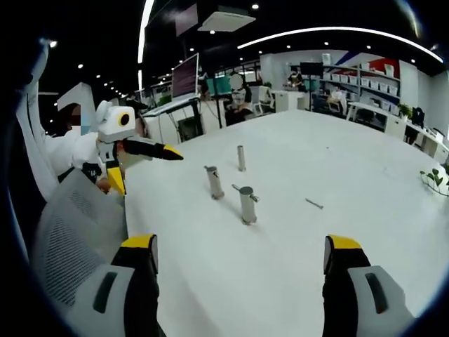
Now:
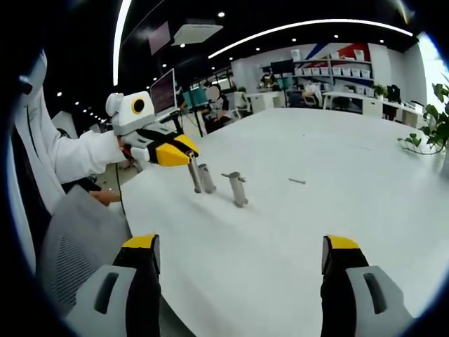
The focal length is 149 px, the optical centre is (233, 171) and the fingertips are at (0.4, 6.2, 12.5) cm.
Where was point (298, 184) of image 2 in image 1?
[314, 208]
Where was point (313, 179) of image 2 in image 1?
[330, 204]
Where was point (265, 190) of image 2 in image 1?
[277, 209]
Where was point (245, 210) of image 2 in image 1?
[251, 230]
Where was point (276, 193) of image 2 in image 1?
[288, 215]
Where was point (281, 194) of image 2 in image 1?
[294, 217]
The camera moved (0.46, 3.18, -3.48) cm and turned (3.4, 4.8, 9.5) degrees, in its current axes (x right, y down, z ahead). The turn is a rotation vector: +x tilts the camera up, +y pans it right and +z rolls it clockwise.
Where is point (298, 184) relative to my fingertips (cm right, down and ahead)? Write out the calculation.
Match in image 1: (314, 208)
Lens distortion: too large to triangulate
Estimated depth ≈ 28.2 cm
Right of the camera ≈ 13.1 cm
Down from the camera ≈ 2.6 cm
From the fingertips = (right, down, depth) − fingertips = (13.1, 2.6, 28.2) − (0.4, 6.2, 12.5) = (12.7, -3.6, 15.7) cm
If I closed now, would that point be between the fingertips? no
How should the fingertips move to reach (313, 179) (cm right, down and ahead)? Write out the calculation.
Match in image 1: (330, 204)
Lens distortion: too large to triangulate
Estimated depth ≈ 28.2 cm
Right of the camera ≈ 16.8 cm
Down from the camera ≈ 1.6 cm
From the fingertips = (right, down, depth) − fingertips = (16.8, 1.6, 28.2) − (0.4, 6.2, 12.5) = (16.4, -4.6, 15.7) cm
If I closed now, would that point be between the fingertips? no
